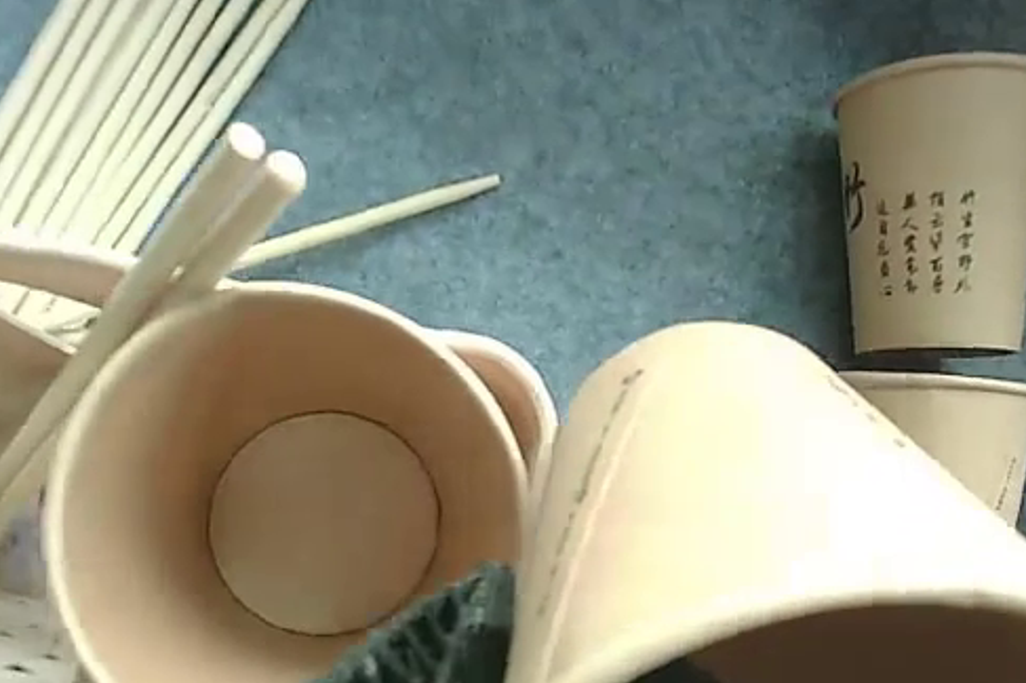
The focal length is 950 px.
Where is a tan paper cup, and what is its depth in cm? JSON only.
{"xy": [944, 135], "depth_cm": 30.3}
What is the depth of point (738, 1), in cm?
38.0
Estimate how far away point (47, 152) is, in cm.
33.0
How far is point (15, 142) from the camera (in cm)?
33.0
